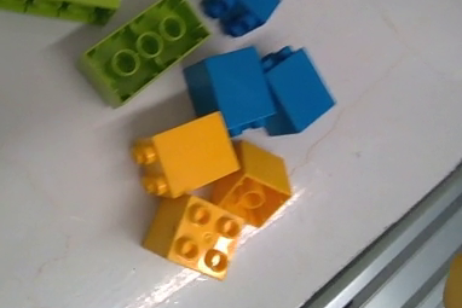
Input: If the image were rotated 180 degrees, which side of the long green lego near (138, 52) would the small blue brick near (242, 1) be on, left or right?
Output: left
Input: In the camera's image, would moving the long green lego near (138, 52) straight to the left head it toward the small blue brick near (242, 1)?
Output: no
